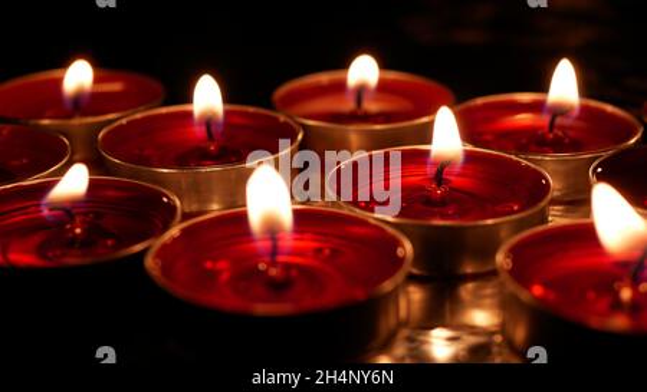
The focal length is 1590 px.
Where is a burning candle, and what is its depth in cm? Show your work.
Location: (286, 272)
Edges: (148, 254), (398, 286)
Apparent size = sqrt((398 - 148)^2 + (286 - 254)^2) = 252 px
Actual size ≈ 4.0 cm
Depth = focal length * actual size / apparent size = 1590 * 4.0 / 252 = 25.2 cm
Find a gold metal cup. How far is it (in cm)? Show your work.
Location: (203, 177)
Edges: (108, 170), (295, 152)
Apparent size = sqrt((295 - 108)^2 + (170 - 152)^2) = 188 px
Actual size ≈ 3.3 cm
Depth = focal length * actual size / apparent size = 1590 * 3.3 / 188 = 27.9 cm
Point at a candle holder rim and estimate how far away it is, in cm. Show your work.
Location: (268, 308)
Edges: (144, 267), (409, 267)
Apparent size = 409 - 144 = 265 px
Actual size ≈ 3.9 cm
Depth = focal length * actual size / apparent size = 1590 * 3.9 / 265 = 23.4 cm
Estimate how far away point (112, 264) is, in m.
0.25
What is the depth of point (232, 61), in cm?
38.4
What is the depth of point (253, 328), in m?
0.23
